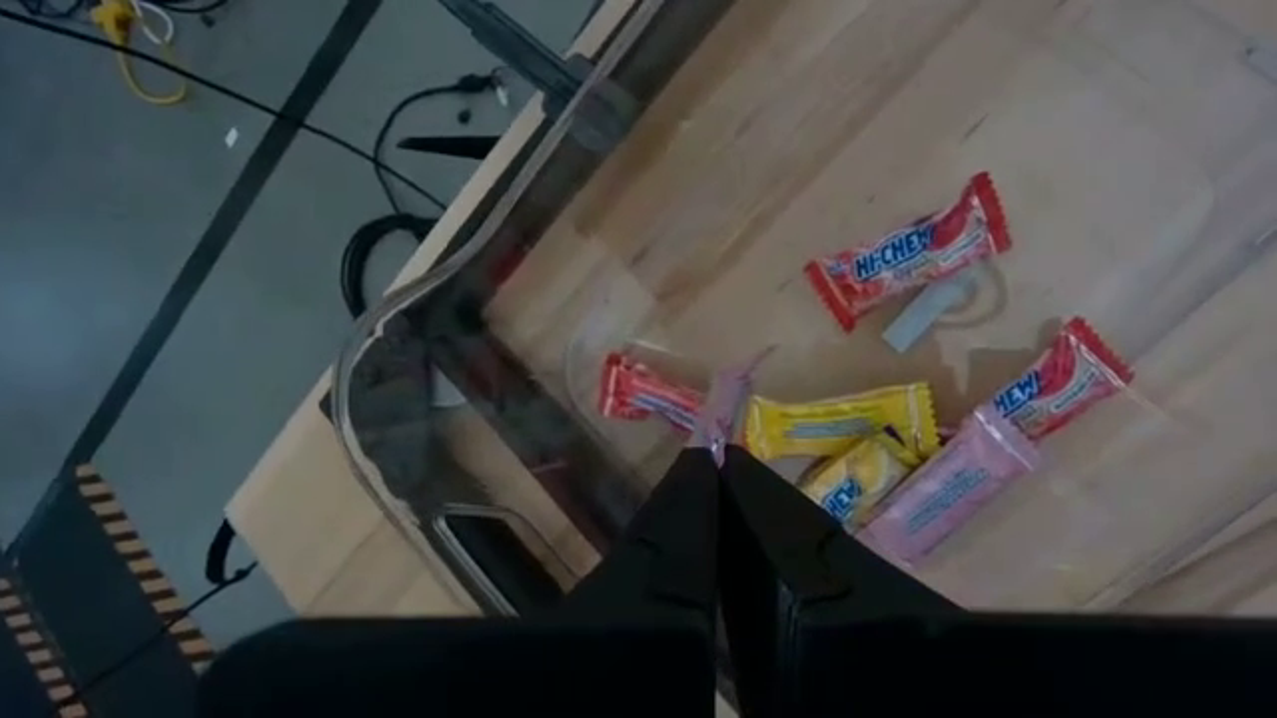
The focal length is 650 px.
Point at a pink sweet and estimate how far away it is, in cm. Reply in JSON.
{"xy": [990, 455], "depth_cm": 19.5}
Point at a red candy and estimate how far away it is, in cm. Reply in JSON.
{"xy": [924, 252], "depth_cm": 20.7}
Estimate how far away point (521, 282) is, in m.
0.27
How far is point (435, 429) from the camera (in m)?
0.27
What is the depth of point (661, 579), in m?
0.06
